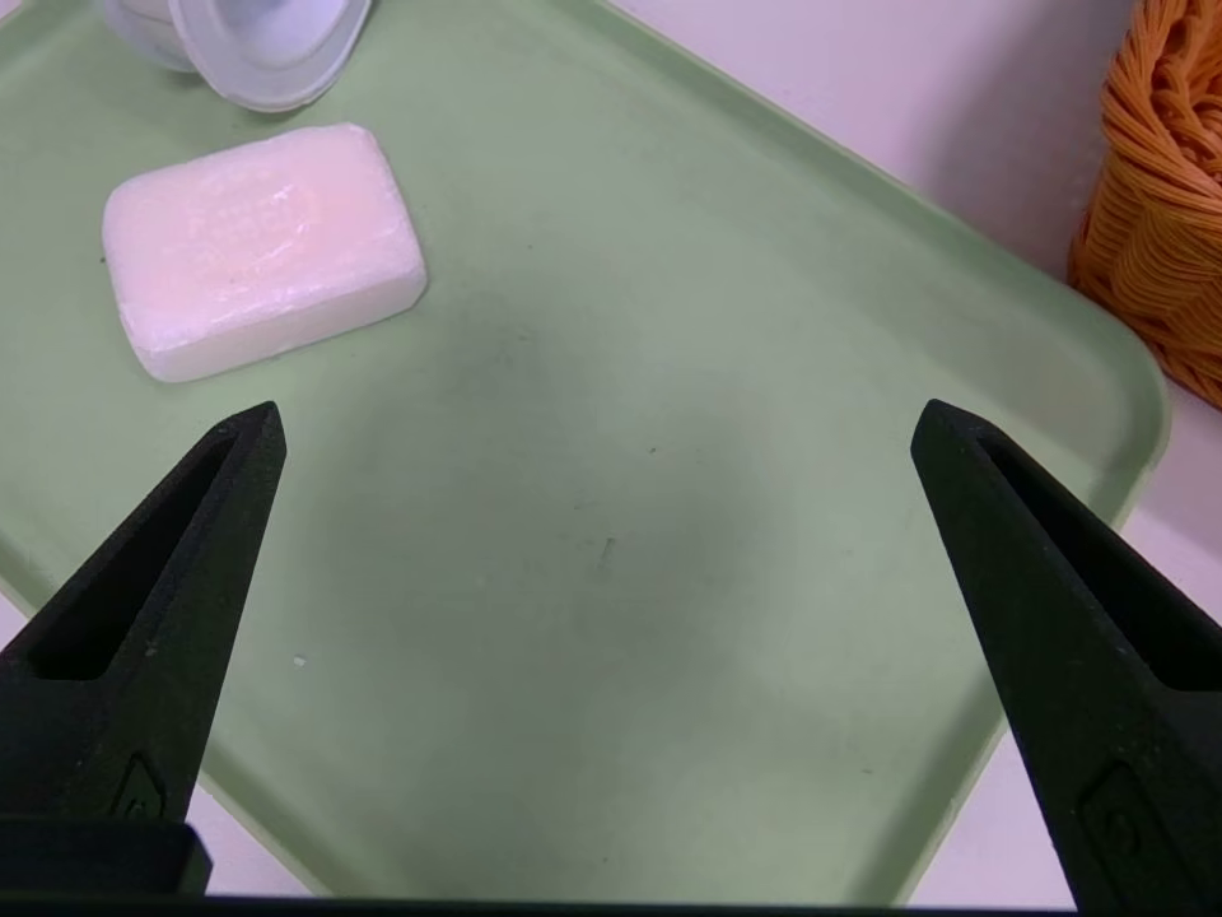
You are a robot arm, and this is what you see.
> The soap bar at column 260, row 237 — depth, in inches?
9.2 in.
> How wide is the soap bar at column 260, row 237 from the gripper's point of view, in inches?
3.3 in.
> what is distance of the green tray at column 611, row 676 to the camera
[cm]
22.3 cm.
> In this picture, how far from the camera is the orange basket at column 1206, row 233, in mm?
184 mm.
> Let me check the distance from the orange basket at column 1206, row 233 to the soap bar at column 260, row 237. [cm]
23.4 cm.
